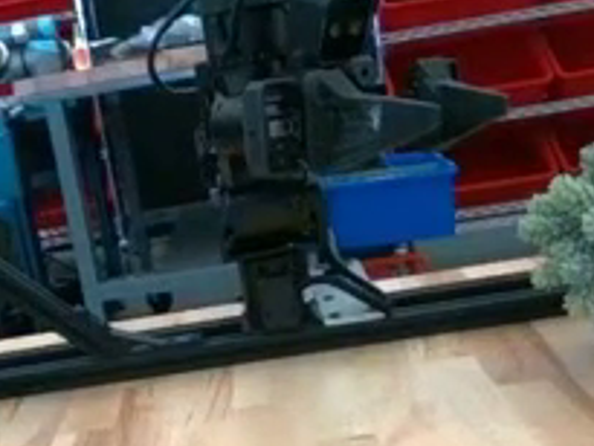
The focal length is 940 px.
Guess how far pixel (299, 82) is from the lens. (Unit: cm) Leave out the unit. 57.9
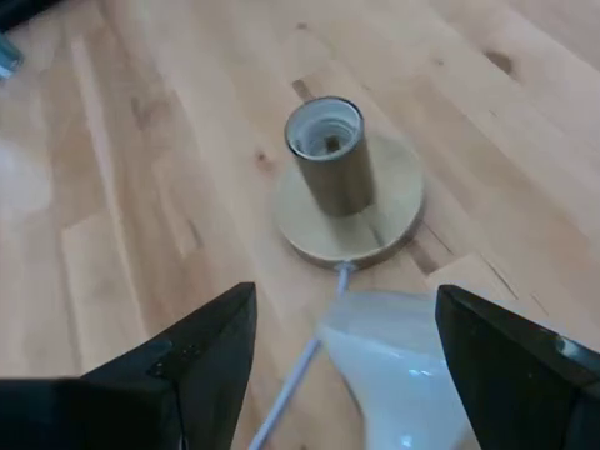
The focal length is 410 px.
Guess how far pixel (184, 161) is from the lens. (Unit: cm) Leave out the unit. 32.9
